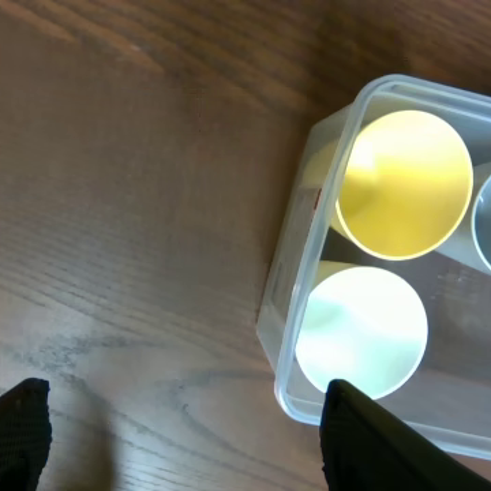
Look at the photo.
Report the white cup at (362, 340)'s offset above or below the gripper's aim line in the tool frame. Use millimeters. 83 down
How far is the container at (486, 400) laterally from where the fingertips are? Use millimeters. 247 to the right
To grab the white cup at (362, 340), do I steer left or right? right
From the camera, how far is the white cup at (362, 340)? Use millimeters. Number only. 246
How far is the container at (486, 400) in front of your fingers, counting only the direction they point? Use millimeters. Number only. 193
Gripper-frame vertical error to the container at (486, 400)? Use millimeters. 195 down
